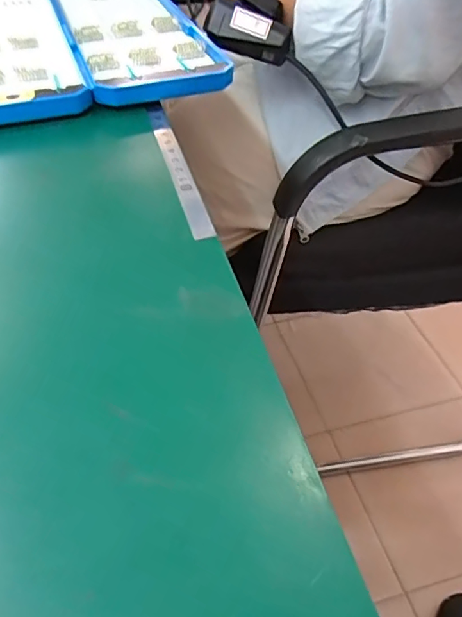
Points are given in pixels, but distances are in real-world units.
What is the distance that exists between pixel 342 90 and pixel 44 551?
0.499 meters

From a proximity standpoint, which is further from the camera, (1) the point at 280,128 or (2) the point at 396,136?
(1) the point at 280,128

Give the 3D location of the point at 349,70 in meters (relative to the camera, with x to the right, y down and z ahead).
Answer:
(0.101, -0.199, 0.447)

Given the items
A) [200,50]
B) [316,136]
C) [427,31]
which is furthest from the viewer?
[316,136]

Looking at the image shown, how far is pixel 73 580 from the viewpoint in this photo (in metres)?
0.429

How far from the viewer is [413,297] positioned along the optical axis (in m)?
0.628

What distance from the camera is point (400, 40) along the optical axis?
41.7 cm

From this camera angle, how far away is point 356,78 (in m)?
0.451

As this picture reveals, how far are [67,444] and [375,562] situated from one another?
542 mm

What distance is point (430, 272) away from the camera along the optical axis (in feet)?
1.996

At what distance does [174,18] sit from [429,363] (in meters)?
0.843

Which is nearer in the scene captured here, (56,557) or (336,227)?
(56,557)

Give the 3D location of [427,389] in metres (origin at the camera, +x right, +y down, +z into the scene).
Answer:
(0.399, 0.171, 0.975)

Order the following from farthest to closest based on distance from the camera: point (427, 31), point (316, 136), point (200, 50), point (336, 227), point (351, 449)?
1. point (351, 449)
2. point (336, 227)
3. point (316, 136)
4. point (427, 31)
5. point (200, 50)

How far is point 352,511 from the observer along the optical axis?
0.789m

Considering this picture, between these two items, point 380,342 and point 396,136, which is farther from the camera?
point 380,342

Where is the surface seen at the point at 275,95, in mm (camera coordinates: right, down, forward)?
(46, -214, 533)

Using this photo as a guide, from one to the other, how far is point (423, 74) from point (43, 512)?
0.516 meters

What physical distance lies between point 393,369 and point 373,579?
1.426 ft

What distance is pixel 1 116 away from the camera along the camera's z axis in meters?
0.289

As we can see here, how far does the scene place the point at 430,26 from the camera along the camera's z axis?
1.357 feet

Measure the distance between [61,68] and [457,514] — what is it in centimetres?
85.2

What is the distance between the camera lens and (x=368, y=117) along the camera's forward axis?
0.506 m
